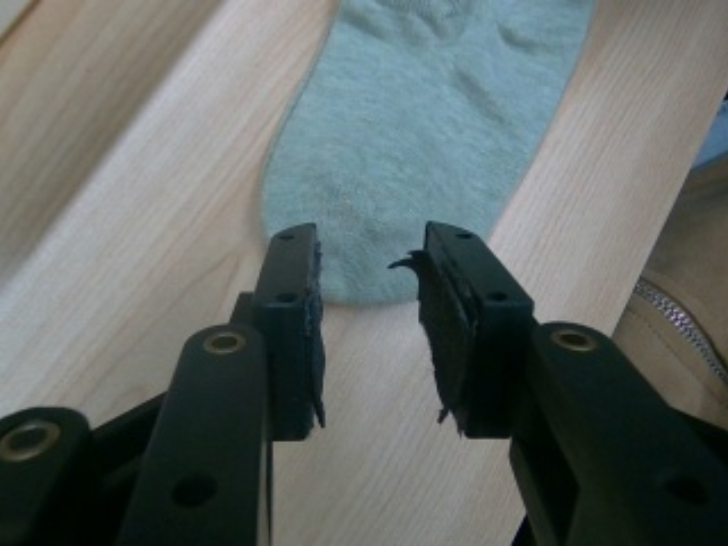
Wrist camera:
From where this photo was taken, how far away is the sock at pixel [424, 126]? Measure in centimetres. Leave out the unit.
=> 17.3
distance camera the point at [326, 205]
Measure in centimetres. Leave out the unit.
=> 16.1
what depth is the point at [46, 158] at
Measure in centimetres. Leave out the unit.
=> 14.0
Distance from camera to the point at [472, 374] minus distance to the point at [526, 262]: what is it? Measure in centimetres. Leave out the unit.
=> -9.5
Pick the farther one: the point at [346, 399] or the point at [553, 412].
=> point at [346, 399]
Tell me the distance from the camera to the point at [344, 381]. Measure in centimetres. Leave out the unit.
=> 15.6
